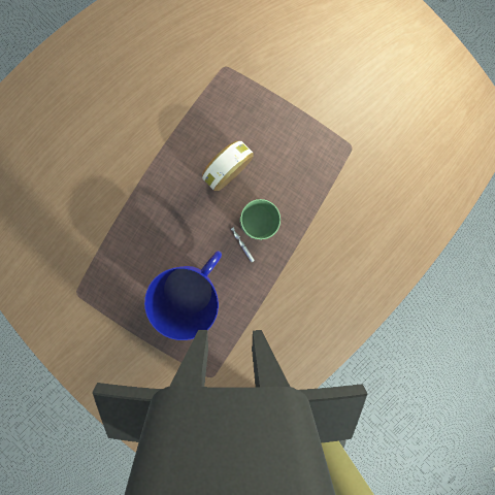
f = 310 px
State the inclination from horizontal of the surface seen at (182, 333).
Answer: Around 87 deg
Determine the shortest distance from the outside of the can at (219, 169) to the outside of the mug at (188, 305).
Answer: Around 4 in
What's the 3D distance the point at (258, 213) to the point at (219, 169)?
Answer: Around 5 in
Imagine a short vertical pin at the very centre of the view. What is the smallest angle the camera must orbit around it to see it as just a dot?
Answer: Around 7 deg
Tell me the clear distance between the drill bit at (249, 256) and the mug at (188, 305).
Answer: Around 2 in
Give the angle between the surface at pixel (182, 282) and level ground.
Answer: Around 0 deg
